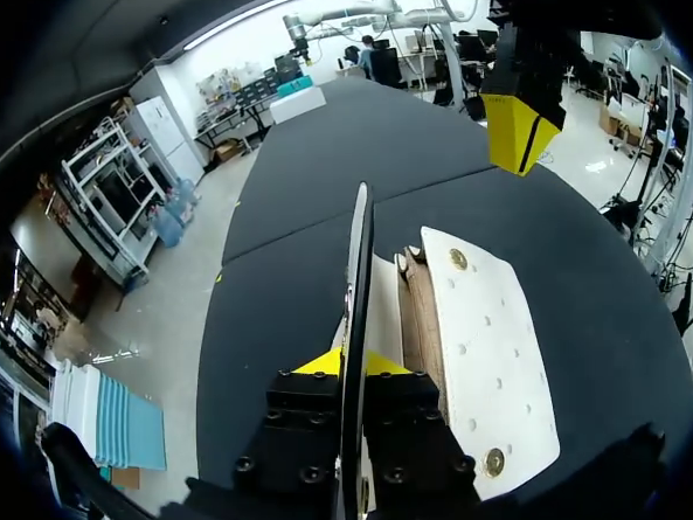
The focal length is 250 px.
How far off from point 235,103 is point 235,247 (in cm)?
494.2

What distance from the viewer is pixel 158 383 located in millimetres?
1282

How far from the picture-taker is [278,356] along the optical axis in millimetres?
293

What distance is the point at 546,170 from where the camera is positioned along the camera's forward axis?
35.7 cm

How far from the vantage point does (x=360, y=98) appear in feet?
3.509

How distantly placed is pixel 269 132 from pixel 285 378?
1.333 m

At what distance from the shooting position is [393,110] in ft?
2.605

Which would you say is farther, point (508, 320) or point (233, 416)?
point (233, 416)

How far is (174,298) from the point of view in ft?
6.104

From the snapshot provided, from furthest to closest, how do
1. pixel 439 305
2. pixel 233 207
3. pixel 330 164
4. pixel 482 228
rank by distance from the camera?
pixel 233 207 > pixel 330 164 > pixel 482 228 > pixel 439 305

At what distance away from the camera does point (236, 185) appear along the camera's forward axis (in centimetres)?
303.0

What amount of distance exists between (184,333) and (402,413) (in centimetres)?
200.1

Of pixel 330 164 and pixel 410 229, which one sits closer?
pixel 410 229

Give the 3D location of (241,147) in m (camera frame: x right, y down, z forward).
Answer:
(-2.117, -2.254, 4.293)

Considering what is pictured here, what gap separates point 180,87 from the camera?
3237mm

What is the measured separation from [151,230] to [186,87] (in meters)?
3.204

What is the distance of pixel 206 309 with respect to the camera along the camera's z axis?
1622mm

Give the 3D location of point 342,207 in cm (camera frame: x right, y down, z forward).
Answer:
(-0.7, -9.9, 45.8)

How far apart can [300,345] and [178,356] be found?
1720 mm

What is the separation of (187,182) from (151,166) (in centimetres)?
80.5

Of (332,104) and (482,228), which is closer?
(482,228)

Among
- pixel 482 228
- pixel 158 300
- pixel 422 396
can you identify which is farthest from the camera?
pixel 158 300

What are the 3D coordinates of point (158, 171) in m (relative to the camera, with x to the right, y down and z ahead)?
(-2.955, -1.400, 2.865)
